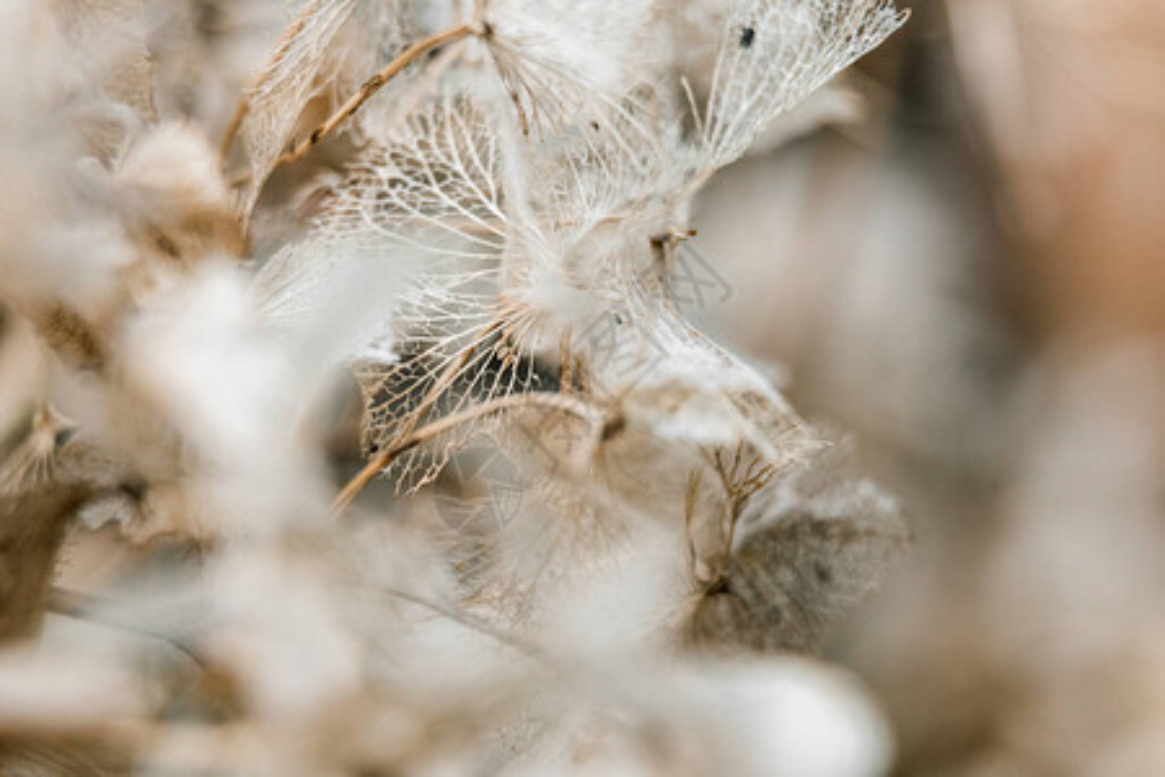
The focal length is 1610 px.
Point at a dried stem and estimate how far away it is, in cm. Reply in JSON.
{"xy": [451, 426], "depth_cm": 9.6}
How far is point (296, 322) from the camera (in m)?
0.093
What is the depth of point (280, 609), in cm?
9.1
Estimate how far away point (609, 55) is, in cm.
10.2
